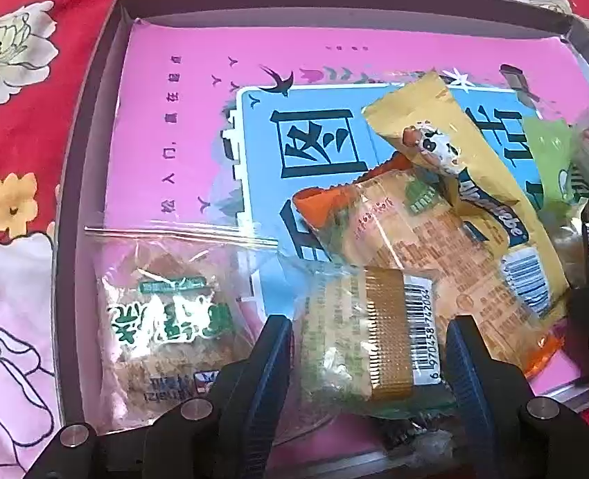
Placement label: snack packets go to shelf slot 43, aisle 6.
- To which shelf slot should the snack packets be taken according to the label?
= Shelf slot 43.
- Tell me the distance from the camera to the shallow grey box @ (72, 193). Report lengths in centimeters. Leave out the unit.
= 13.8
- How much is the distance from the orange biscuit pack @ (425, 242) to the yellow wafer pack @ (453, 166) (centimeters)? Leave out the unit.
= 2.8
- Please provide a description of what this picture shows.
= Black gripper fingers are positioned around a clear-wrapped packet with a barcode, among other packaged snacks in a shallow box with a pink and blue printed base, resting on floral fabric.
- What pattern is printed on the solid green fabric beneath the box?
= The fabric is not solid green; it is red and white or pale lilac with a floral pattern.
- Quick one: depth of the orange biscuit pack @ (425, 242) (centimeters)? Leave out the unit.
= 13.9
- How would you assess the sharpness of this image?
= The image is somewhat soft and grainy, although the larger printed characters remain discernible.
